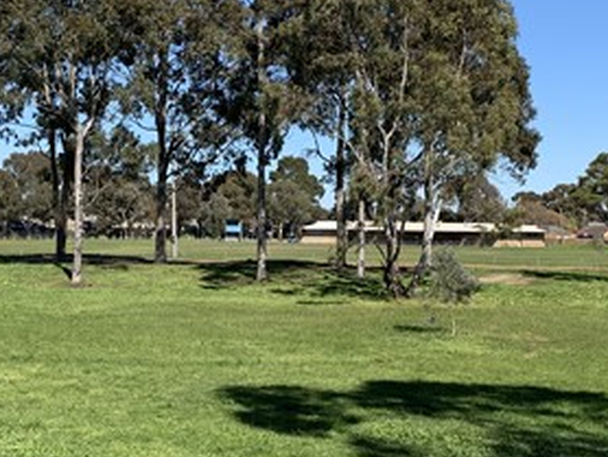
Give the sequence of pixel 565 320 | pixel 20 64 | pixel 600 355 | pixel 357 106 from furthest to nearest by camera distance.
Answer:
pixel 20 64 > pixel 357 106 > pixel 565 320 > pixel 600 355

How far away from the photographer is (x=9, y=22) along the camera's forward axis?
36303mm

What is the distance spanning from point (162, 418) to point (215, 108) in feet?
111

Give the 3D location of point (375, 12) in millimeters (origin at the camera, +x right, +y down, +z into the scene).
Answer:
(2448, -7432, 30950)

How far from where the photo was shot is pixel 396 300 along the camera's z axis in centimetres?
3159

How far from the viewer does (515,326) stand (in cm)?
2348

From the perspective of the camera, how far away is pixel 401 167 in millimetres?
32127

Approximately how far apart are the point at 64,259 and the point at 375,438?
40.0m

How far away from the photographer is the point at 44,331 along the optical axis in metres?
20.5

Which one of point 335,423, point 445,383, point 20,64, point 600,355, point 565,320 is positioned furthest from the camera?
point 20,64

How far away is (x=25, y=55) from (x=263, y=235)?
1236 cm

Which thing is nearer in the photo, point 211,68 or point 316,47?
point 316,47

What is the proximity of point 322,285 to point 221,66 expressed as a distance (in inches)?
436

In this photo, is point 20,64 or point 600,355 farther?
point 20,64

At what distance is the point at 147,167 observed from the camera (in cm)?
5139

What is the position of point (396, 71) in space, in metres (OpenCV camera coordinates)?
(3.32, -5.61, 32.09)

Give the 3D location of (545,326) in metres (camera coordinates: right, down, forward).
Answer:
(6.35, 2.57, 23.68)

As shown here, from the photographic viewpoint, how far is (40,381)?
13214 mm

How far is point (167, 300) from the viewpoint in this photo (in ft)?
101

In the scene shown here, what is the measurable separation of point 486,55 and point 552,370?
20.1 meters

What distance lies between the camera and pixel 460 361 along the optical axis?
54.4 feet

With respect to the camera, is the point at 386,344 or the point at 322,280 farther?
the point at 322,280

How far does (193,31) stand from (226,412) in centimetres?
2979
